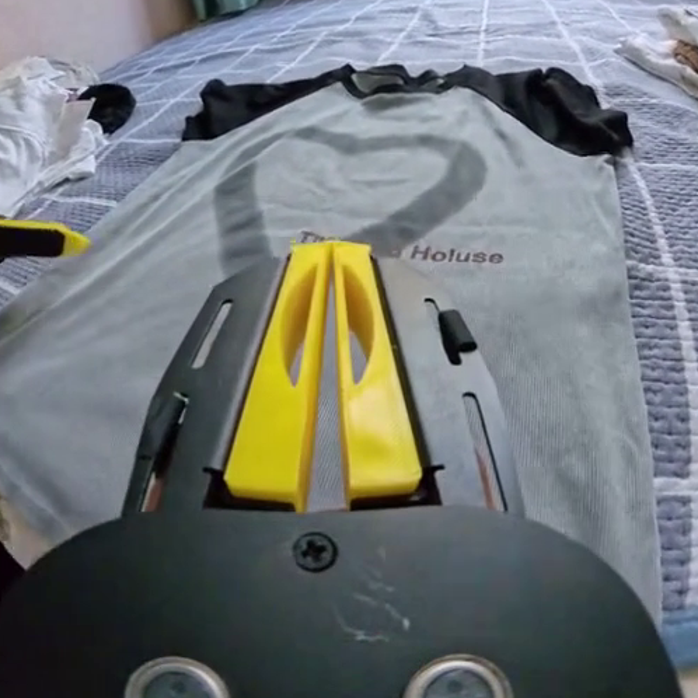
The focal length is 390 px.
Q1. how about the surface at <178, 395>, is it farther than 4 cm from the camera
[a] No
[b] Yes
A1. b

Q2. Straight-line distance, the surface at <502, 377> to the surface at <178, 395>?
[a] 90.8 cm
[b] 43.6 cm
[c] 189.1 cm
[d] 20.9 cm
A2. d

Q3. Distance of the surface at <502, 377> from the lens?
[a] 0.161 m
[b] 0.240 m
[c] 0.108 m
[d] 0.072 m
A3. b

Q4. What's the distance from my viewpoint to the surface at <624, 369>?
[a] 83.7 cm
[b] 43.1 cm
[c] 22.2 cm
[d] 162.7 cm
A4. c

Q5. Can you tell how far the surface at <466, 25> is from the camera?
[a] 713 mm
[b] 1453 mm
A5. a

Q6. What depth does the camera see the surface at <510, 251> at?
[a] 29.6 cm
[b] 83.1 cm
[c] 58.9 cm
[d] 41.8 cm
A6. a

